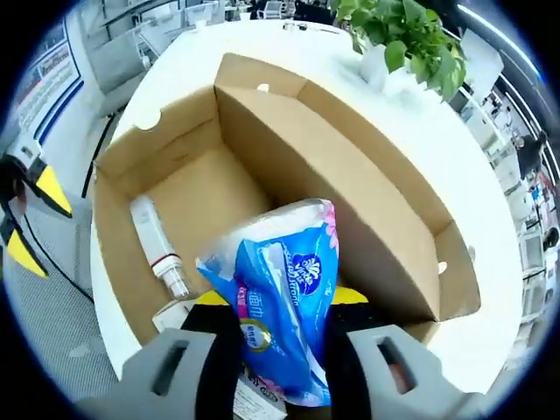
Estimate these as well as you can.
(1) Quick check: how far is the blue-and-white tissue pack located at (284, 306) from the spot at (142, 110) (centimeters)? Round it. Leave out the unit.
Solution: 43
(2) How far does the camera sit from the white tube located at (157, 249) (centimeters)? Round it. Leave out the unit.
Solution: 14
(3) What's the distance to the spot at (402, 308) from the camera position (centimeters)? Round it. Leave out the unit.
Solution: 10
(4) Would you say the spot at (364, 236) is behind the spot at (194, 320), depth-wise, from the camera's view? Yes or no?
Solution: yes
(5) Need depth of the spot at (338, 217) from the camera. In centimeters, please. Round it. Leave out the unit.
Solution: 12
